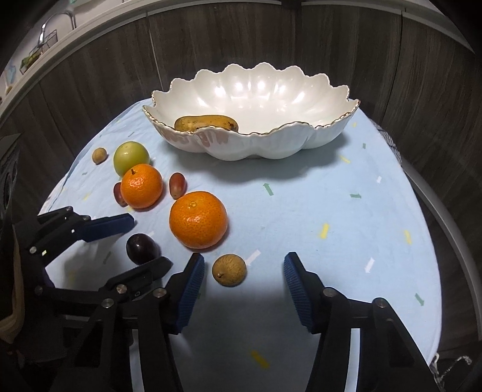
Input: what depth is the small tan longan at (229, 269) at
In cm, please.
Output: Roughly 11.3 cm from the viewpoint.
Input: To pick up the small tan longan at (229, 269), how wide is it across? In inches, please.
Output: That'd be about 0.9 in.
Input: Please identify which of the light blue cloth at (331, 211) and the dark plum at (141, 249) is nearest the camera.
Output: The dark plum sits closer.
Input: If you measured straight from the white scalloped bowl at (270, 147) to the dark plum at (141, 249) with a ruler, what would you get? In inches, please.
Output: My estimate is 5.1 in.
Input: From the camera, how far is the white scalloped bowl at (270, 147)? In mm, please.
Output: I'd say 148 mm.
